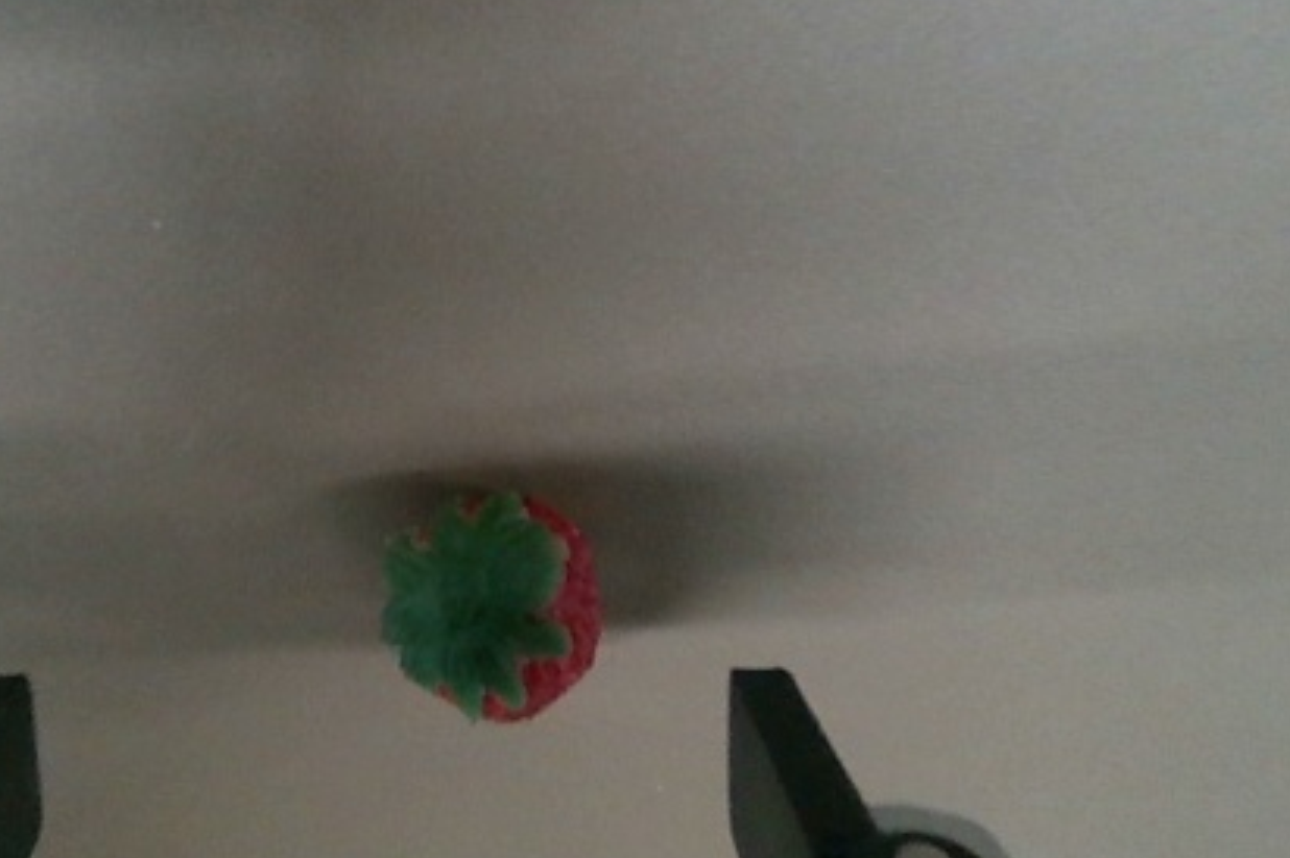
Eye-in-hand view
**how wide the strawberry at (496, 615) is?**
The span of the strawberry at (496, 615) from edge to edge is 3.2cm.

